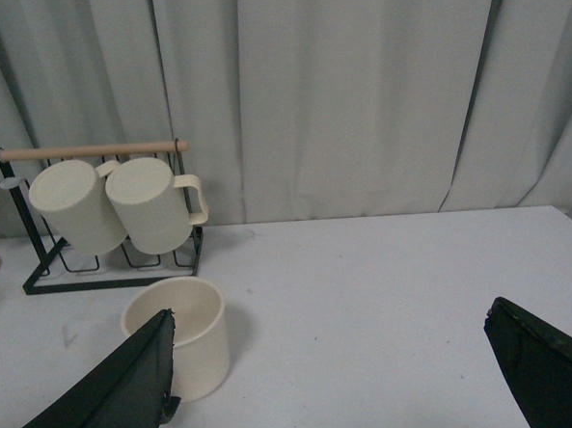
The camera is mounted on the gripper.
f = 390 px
what is distance of the spot at column 332, row 163 to the camera
59.5 cm
what is distance of the spot at column 222, row 99 to the camera
52.1 cm
what is distance of the spot at column 16, row 28 to the camera
46.1 cm
what is distance of the spot at column 260, row 104 to the camera
52.5 cm
what is distance of the spot at column 334, row 83 to the camera
52.1 cm
